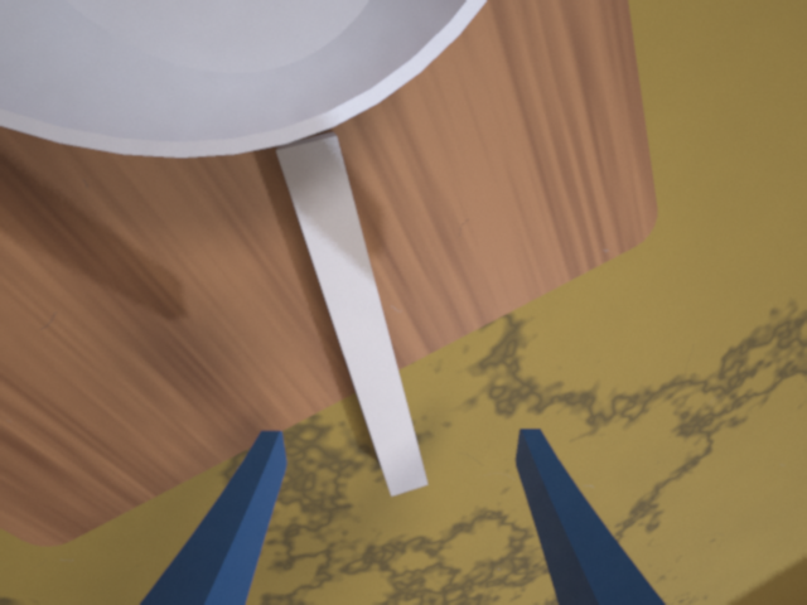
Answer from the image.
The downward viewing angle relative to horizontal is 61 deg.
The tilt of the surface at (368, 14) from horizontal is 67 deg.
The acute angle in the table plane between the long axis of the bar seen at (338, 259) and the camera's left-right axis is 78 deg.
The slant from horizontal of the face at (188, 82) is 69 deg.
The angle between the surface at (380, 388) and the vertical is 90 deg.
